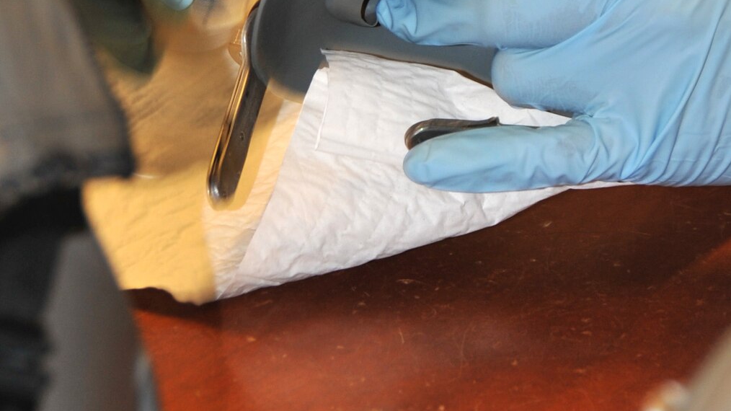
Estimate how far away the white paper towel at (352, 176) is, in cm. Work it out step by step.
Opposite edges: (93, 182), (554, 194)
True span ≈ 13.7 cm
Apparent span = √((554 - 93)² + (194 - 182)²) = 461 px
Focal length ≈ 4500 px
Depth = focal length · true span / apparent span = 4500 · 13.7 / 461 = 133.7 cm
